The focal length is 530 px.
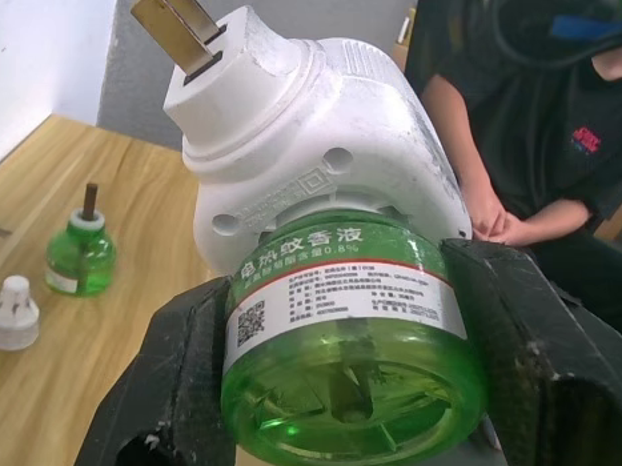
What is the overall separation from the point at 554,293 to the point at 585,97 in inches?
40.71

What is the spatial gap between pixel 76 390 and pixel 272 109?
0.752 feet

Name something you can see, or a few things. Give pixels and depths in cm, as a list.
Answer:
- plug prongs (177,19): 10.1 cm
- green liquid bottle (345,356): 7.0 cm
- small white cap (11,313): 26.5 cm

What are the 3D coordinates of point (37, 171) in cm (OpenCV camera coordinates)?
(-21.9, -5.0, 41.4)

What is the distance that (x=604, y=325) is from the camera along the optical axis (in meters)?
0.07

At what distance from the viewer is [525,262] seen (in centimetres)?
7.8

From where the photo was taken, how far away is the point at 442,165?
0.352 ft

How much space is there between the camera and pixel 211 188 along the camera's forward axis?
105 millimetres

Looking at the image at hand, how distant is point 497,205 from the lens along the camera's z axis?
0.93 meters

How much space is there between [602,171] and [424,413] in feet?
3.48

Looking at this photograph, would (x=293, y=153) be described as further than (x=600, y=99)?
No

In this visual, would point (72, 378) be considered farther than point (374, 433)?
Yes

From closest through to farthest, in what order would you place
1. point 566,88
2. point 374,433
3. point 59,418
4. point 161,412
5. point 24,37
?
1. point 161,412
2. point 374,433
3. point 59,418
4. point 24,37
5. point 566,88

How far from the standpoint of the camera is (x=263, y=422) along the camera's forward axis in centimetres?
8.0

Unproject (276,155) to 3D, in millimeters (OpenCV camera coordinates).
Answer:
(-6, -14, 97)

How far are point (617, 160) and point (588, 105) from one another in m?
0.12

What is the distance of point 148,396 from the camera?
0.07 m

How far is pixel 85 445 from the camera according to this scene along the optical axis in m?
0.06
